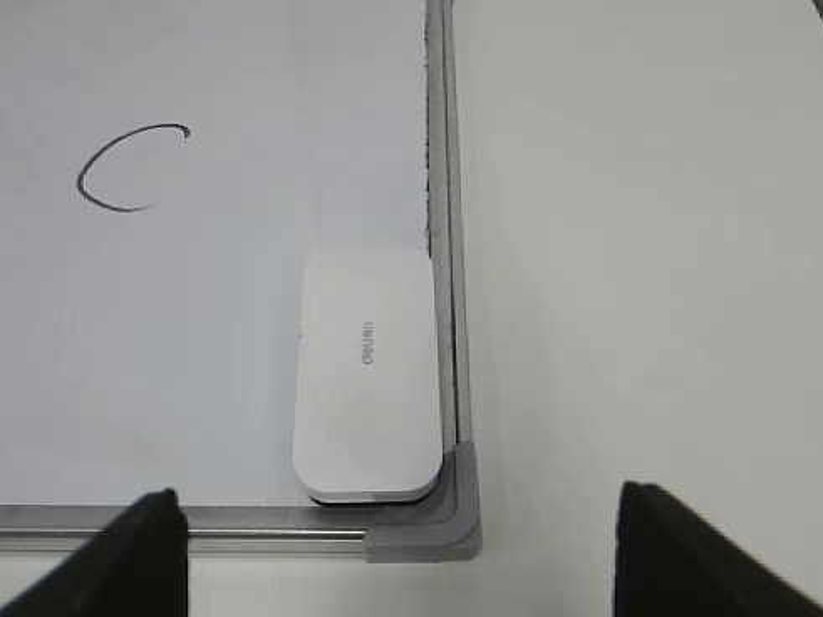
how far sideways is the smooth white rounded eraser @ (366, 376) from the tool tip
left by 0.010 m
